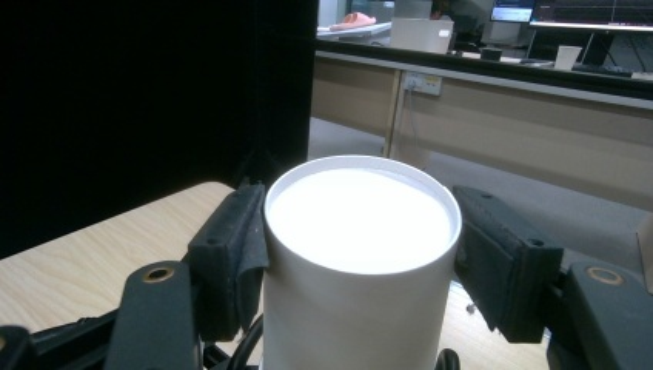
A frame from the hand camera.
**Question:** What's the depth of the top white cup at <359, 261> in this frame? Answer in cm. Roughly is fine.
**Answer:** Approx. 7 centimetres

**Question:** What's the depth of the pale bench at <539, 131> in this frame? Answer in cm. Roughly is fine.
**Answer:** Approx. 120 centimetres

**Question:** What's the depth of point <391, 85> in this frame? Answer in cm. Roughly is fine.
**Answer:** Approx. 150 centimetres

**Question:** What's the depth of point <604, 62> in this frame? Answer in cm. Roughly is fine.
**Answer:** Approx. 139 centimetres

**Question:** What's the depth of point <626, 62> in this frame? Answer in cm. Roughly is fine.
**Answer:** Approx. 141 centimetres

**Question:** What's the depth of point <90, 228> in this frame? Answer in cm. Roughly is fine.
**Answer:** Approx. 42 centimetres

